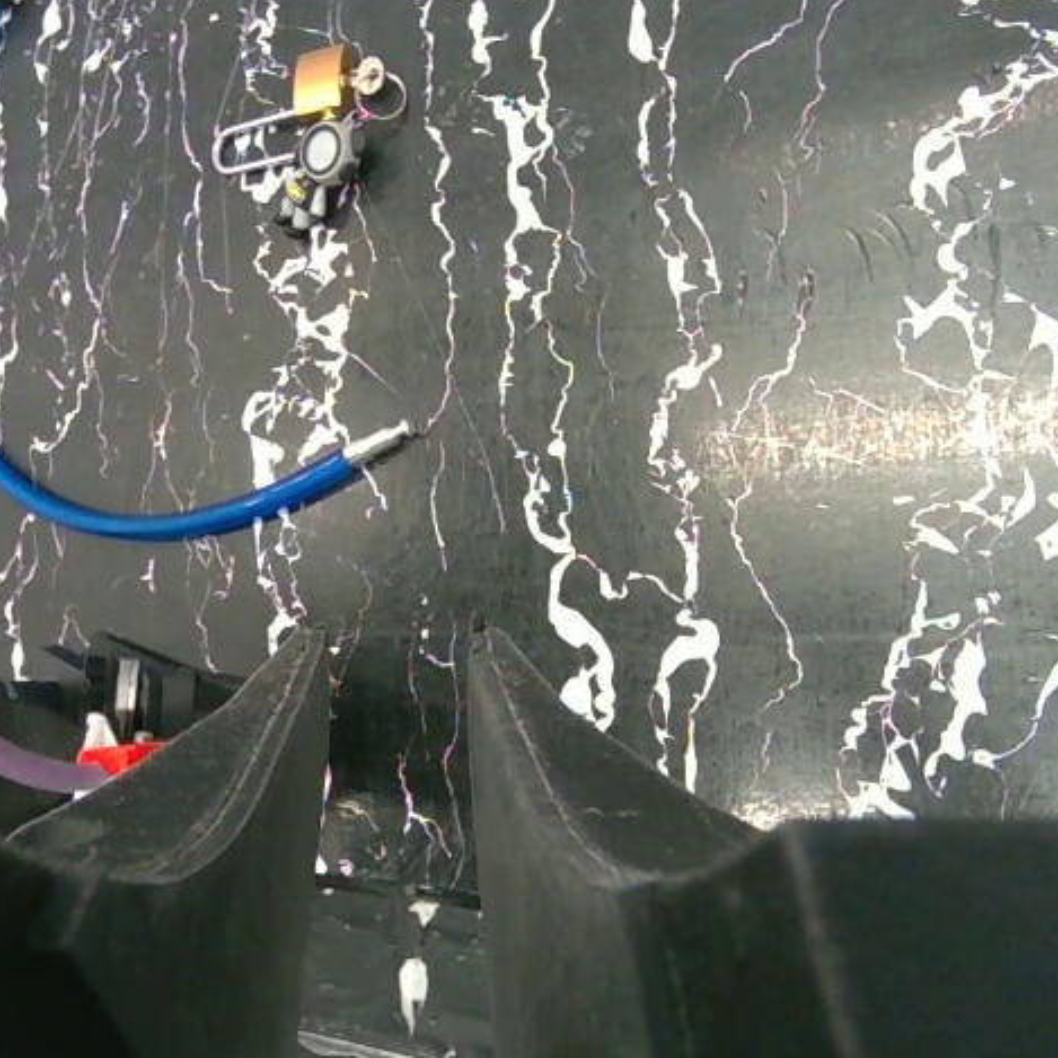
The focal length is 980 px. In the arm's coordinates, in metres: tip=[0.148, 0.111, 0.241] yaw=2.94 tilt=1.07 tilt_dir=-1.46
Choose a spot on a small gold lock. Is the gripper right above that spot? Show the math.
Small gold lock: pixel (323, 89)
Going straight down, the gripper lands at: (714, 641)
Offset right in the picture: about -0.156 m
Offset up in the picture: about 0.248 m
Picture right, in the arm's axes = (cos(yaw), sin(yaw)) = (cos(2.94), sin(2.94)) = (-0.980, 0.200)
Picture up, in the arm's axes = (-sin(yaw), cos(yaw)) = (-0.200, -0.980)
Move = offset right * picture right + offset up * picture up = -0.156 * (-0.980, 0.200) + 0.248 * (-0.200, -0.980) = (0.103, -0.274) m
Target = tip + move = (0.148, 0.111) + (0.103, -0.274) = (0.251, -0.163) m
Distance to move = sqrt(0.103^2 + (-0.274)^2) = 0.293 m
Lined up (within 0.02 m)? 0.293 >= 0.02, so no
